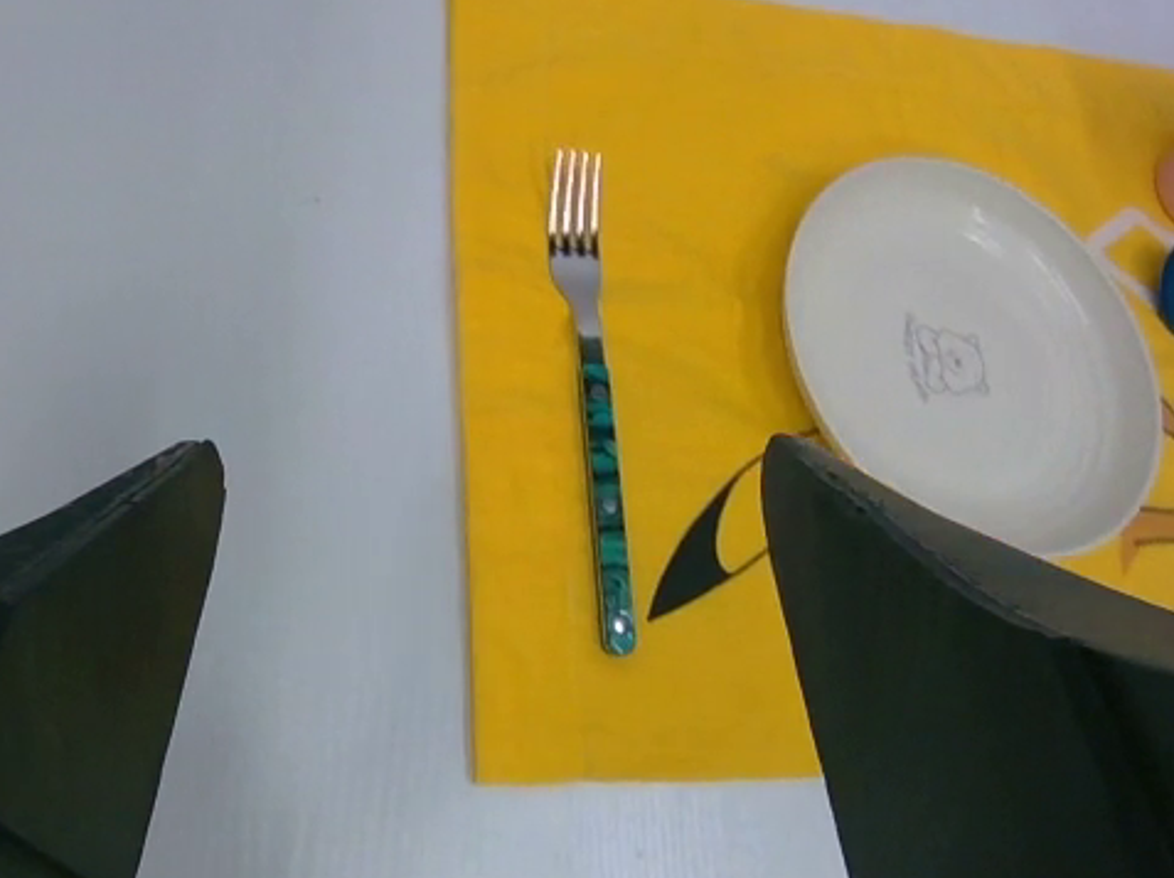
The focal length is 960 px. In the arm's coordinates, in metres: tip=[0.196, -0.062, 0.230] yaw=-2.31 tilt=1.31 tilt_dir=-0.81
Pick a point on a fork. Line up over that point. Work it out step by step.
Fork: at (577, 168)
Where the gripper would land: (330, 641)
Gap right in the image ≈ 0.100 m
Gap up in the image ≈ 0.216 m
Image right, in the arm's axes = (cos(yaw), sin(yaw)) = (cos(-2.31), sin(-2.31)) = (-0.674, -0.739)
Image up, in the arm's axes = (-sin(yaw), cos(yaw)) = (0.739, -0.674)
Move = gap right · image right + gap up · image up = 0.100 · (-0.674, -0.739) + 0.216 · (0.739, -0.674) = (0.092, -0.219) m
Target = tip + move = (0.196, -0.062) + (0.092, -0.219) = (0.288, -0.281) m
Distance to move = √(0.092² + (-0.219)²) = 0.238 m
Lined up already (within 0.02 m)? 0.238 ≥ 0.02, so no
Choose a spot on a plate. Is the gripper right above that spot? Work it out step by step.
Plate: at (970, 357)
Where the gripper would land: (330, 641)
Gap right in the image ≈ 0.297 m
Gap up in the image ≈ 0.141 m
Image right, in the arm's axes = (cos(yaw), sin(yaw)) = (cos(-2.31), sin(-2.31)) = (-0.674, -0.739)
Image up, in the arm's axes = (-sin(yaw), cos(yaw)) = (0.739, -0.674)
Move = gap right · image right + gap up · image up = 0.297 · (-0.674, -0.739) + 0.141 · (0.739, -0.674) = (-0.096, -0.315) m
Target = tip + move = (0.196, -0.062) + (-0.096, -0.315) = (0.100, -0.377) m
Distance to move = √((-0.096)² + (-0.315)²) = 0.329 m
Lined up (within 0.02 m)? 0.329 ≥ 0.02, so no
